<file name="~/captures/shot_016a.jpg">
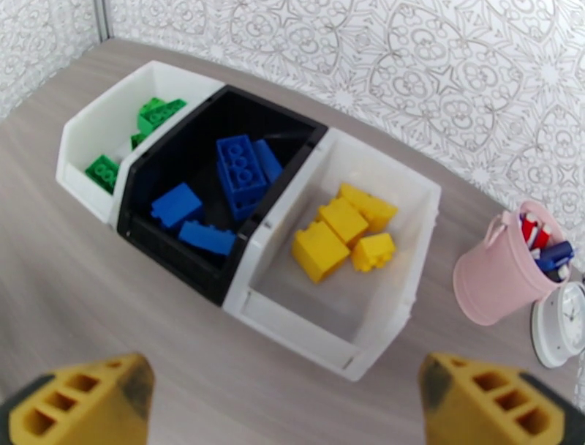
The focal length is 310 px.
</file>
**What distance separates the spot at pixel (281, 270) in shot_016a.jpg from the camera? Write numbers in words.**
eleven inches

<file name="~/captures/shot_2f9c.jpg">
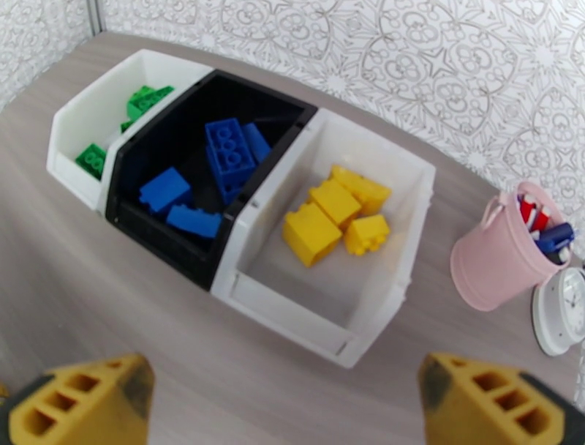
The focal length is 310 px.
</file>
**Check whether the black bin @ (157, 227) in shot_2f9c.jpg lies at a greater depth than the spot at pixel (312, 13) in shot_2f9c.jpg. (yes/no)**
no

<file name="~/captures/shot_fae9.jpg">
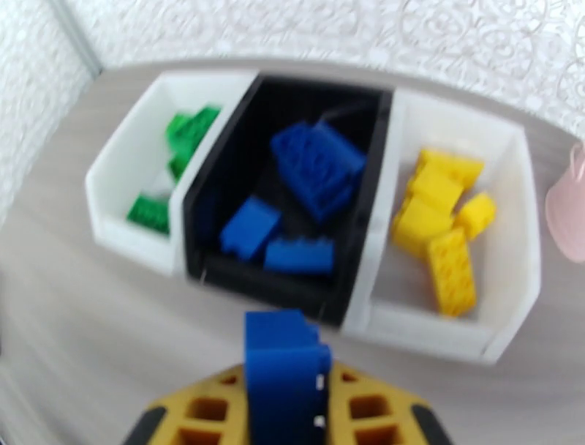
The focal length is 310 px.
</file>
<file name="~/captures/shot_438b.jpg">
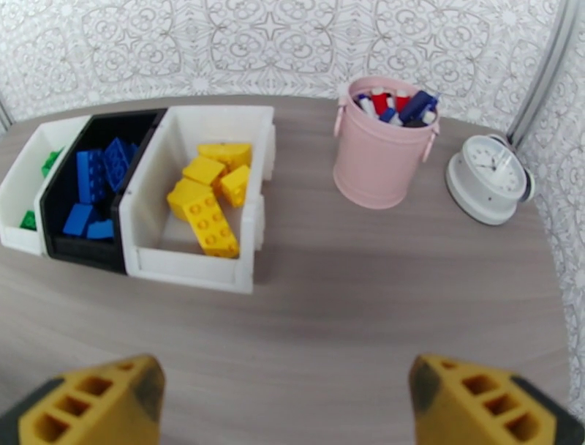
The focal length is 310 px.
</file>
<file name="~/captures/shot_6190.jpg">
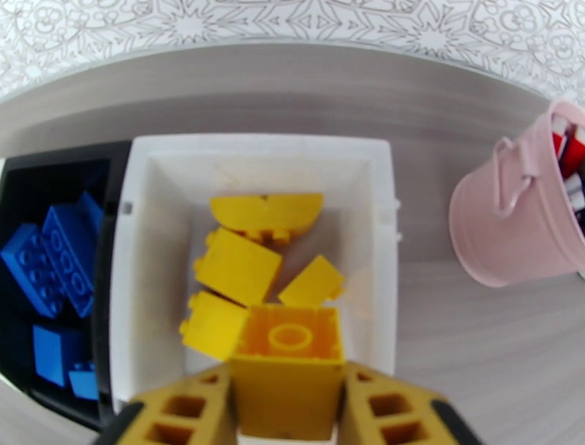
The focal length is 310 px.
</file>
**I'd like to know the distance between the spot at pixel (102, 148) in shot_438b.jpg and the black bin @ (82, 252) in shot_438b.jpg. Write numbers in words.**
six inches

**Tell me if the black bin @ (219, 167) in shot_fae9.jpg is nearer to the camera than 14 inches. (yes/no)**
yes

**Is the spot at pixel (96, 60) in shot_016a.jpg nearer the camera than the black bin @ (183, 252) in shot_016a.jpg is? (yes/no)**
no

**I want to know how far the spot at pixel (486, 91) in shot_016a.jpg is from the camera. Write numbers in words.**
twelve inches

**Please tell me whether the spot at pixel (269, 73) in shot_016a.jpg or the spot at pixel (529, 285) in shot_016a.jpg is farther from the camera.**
the spot at pixel (269, 73) in shot_016a.jpg

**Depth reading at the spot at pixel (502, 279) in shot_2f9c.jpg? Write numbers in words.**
nine inches

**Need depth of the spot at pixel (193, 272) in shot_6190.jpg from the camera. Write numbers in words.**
seven inches

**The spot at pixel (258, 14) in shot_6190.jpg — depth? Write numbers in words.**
nine inches

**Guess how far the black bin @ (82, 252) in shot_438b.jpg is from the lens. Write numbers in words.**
ten inches

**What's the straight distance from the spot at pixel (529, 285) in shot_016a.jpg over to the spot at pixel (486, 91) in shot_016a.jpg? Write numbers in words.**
ten inches

